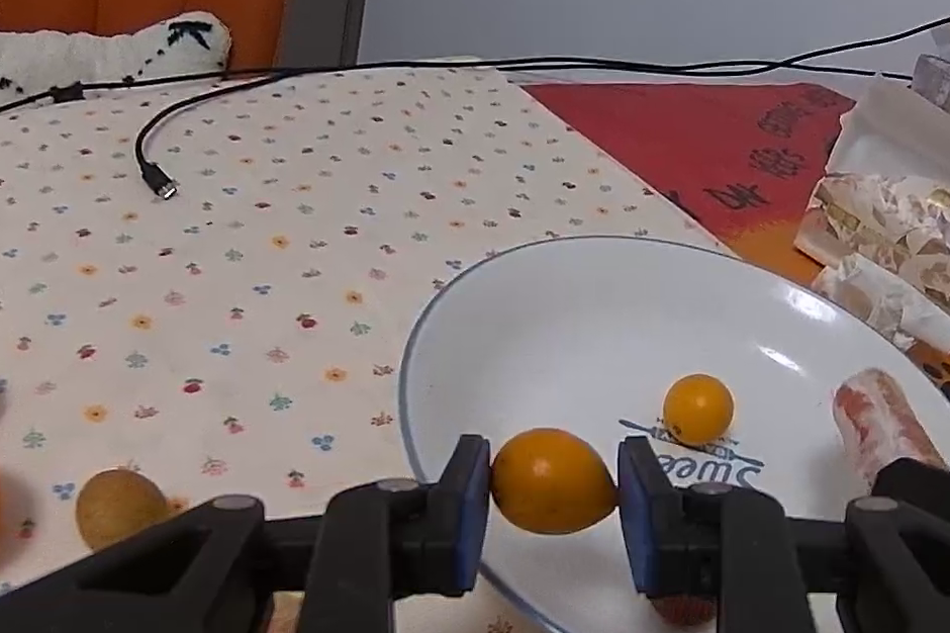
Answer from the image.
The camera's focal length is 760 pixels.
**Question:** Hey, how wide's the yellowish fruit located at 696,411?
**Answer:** 1.0 inches.

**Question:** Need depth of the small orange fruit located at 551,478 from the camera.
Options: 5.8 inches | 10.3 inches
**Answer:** 5.8 inches

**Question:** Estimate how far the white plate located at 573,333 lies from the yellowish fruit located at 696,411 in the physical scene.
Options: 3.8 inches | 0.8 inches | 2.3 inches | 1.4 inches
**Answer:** 2.3 inches

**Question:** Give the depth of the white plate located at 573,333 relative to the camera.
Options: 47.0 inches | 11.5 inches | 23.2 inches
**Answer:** 11.5 inches

